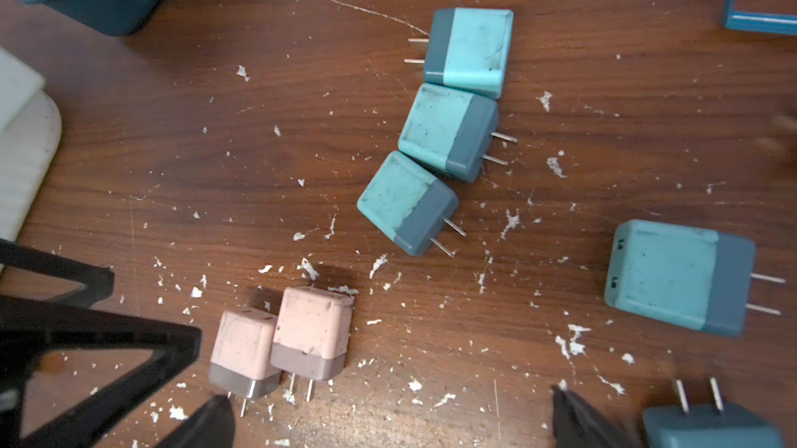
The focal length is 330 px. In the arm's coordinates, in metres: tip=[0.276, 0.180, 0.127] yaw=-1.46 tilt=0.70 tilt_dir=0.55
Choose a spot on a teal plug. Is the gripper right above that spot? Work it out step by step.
Teal plug: pixel (407, 202)
Going straight down, the gripper lands at: (443, 347)
Offset right in the image ≈ -0.014 m
Offset up in the image ≈ 0.077 m
Image right, in the arm's axes = (cos(yaw), sin(yaw)) = (cos(-1.46), sin(-1.46)) = (0.111, -0.994)
Image up, in the arm's axes = (-sin(yaw), cos(yaw)) = (0.994, 0.111)
Move = offset right × image right + offset up × image up = -0.014 × (0.111, -0.994) + 0.077 × (0.994, 0.111) = (0.075, 0.022) m
Goal = tip + move = (0.276, 0.180) + (0.075, 0.022) = (0.351, 0.202) m
Distance to move = √(0.075² + 0.022²) = 0.078 m
Lined up (within 0.02 m)? 0.078 ≥ 0.02, so no
